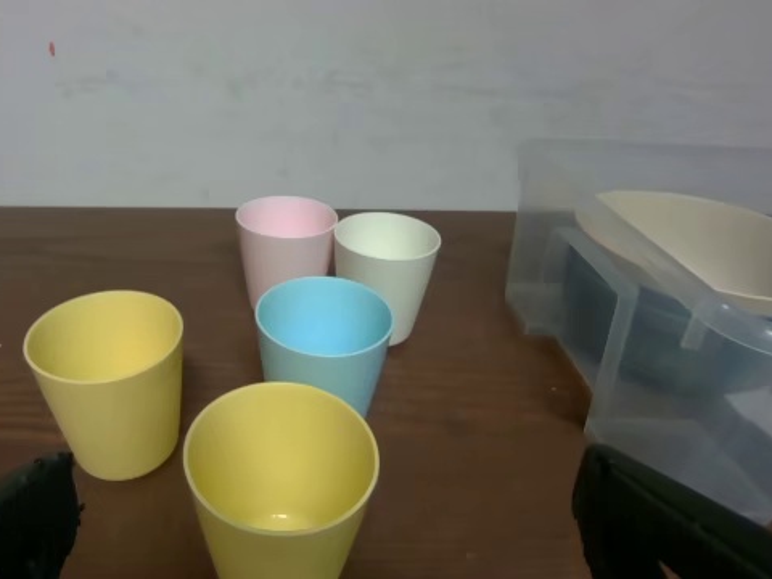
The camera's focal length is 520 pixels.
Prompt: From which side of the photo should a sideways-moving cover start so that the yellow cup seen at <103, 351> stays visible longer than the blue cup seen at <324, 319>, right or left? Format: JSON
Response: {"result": "right"}

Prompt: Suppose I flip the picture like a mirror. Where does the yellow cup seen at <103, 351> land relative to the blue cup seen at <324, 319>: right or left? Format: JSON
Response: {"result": "right"}

